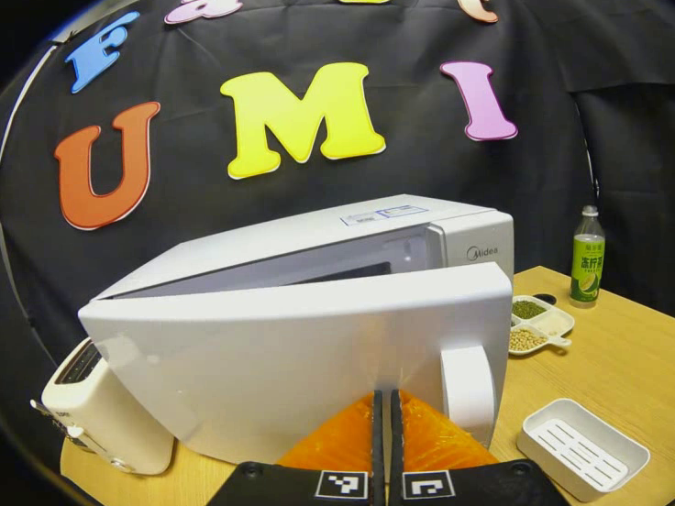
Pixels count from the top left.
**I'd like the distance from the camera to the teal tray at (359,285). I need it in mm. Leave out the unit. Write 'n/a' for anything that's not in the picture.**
n/a

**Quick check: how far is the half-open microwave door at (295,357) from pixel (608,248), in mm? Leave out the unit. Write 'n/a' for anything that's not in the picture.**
977

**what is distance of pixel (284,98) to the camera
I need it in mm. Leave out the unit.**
557

